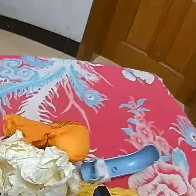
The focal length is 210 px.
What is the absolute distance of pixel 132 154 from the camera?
0.609 feet

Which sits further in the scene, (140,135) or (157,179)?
(140,135)

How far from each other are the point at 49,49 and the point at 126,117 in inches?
53.27

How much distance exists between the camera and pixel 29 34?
1504 mm

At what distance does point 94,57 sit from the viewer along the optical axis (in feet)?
5.037

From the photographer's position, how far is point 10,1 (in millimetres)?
1396

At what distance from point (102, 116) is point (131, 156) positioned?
2.60 inches

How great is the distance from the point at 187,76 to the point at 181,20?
15.99 inches

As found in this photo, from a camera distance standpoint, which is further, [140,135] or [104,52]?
[104,52]

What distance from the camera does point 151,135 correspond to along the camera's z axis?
240 mm

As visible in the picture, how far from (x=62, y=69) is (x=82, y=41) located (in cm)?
116.3

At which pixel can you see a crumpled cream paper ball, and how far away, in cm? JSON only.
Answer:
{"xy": [30, 183], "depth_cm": 10.4}

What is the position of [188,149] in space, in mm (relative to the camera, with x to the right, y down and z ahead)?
(122, 61, 250)

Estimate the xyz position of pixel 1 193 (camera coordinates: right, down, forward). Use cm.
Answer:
(-5.4, 5.5, 10.0)

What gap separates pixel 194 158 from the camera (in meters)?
0.241

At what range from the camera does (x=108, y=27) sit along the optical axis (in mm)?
1487

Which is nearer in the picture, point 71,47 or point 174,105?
point 174,105

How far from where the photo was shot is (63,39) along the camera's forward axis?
4.757 ft
